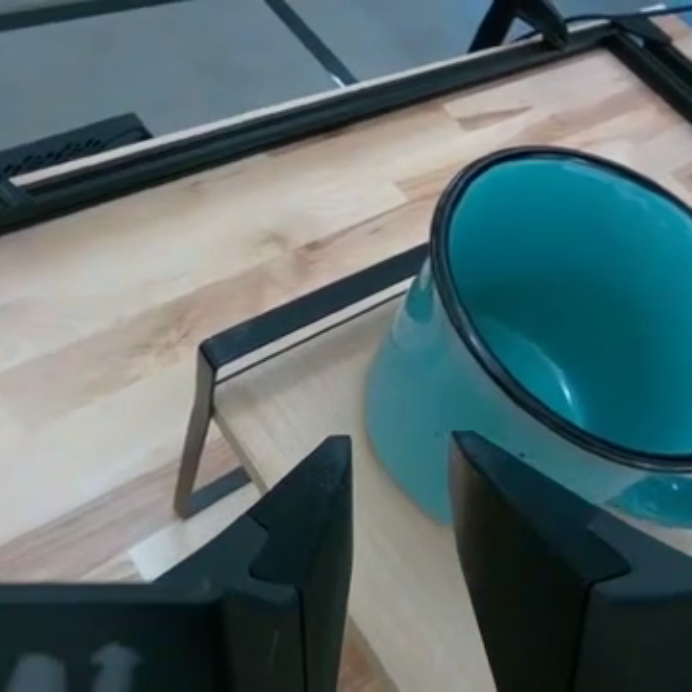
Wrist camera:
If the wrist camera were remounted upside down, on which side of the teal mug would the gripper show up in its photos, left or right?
right
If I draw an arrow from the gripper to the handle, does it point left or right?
right
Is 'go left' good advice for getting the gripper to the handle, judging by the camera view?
no
